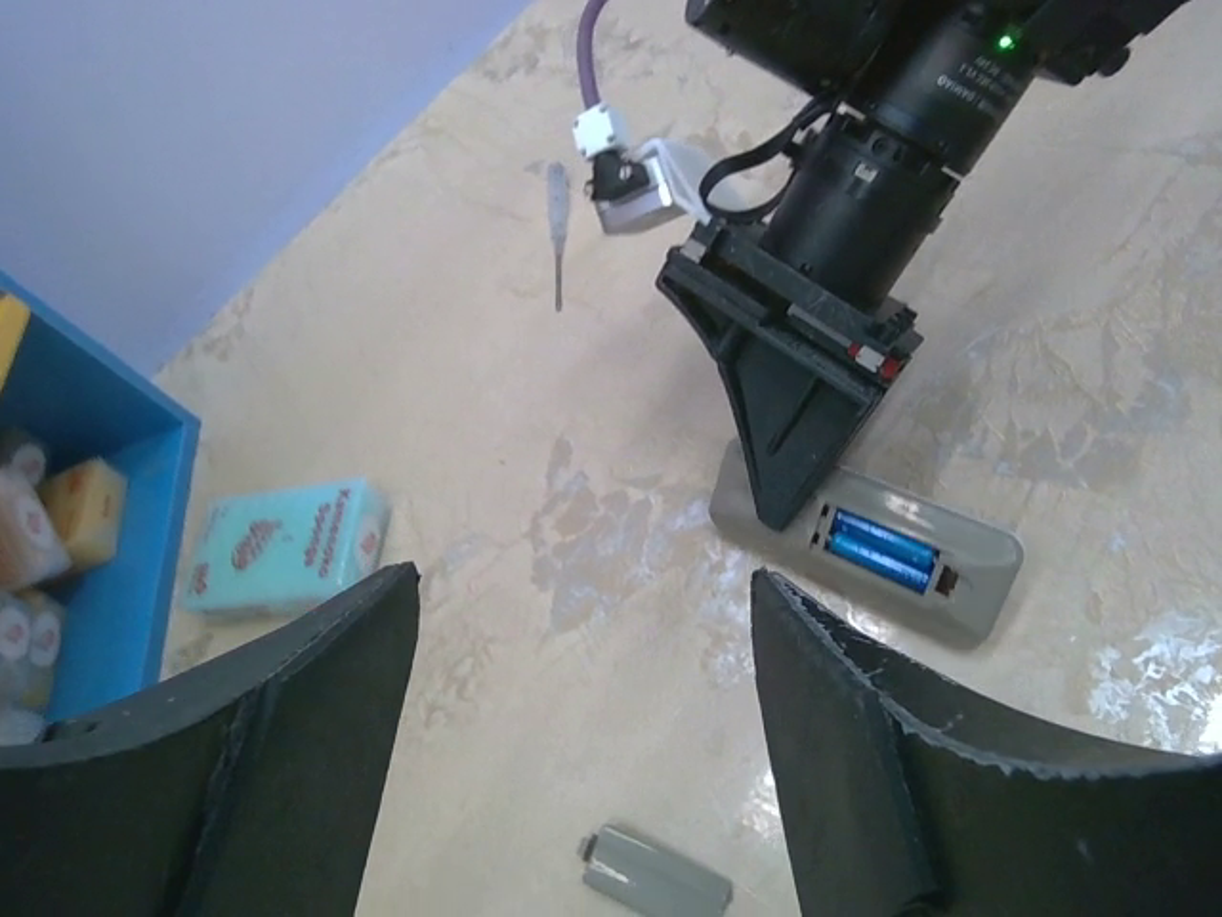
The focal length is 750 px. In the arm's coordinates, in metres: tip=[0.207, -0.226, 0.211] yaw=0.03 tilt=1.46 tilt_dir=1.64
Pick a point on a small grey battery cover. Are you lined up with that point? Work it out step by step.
Small grey battery cover: at (655, 870)
Where the gripper would land, going straight down: (755, 785)
Offset right in the picture ≈ -0.043 m
Offset up in the picture ≈ -0.029 m
Picture right, in the arm's axes = (cos(yaw), sin(yaw)) = (cos(0.03), sin(0.03)) = (1.000, 0.030)
Picture up, in the arm's axes = (-sin(yaw), cos(yaw)) = (-0.030, 1.000)
Move = offset right × picture right + offset up × picture up = -0.043 × (1.000, 0.030) + (-0.029) × (-0.030, 1.000) = (-0.042, -0.030) m
New position = tip + move = (0.207, -0.226) + (-0.042, -0.030) = (0.165, -0.256) m
Distance to move = √((-0.042)² + (-0.030)²) = 0.052 m
Lined up (within 0.02 m)? 0.052 ≥ 0.02, so no
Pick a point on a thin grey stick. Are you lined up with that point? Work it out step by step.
Thin grey stick: at (556, 234)
Where the gripper would land, going straight down: (755, 785)
Offset right in the picture ≈ -0.098 m
Offset up in the picture ≈ 0.369 m
Picture right, in the arm's axes = (cos(yaw), sin(yaw)) = (cos(0.03), sin(0.03)) = (1.000, 0.030)
Picture up, in the arm's axes = (-sin(yaw), cos(yaw)) = (-0.030, 1.000)
Move = offset right × picture right + offset up × picture up = -0.098 × (1.000, 0.030) + 0.369 × (-0.030, 1.000) = (-0.109, 0.366) m
New position = tip + move = (0.207, -0.226) + (-0.109, 0.366) = (0.098, 0.140) m
Distance to move = √((-0.109)² + 0.366²) = 0.382 m
Lined up (within 0.02 m)? 0.382 ≥ 0.02, so no
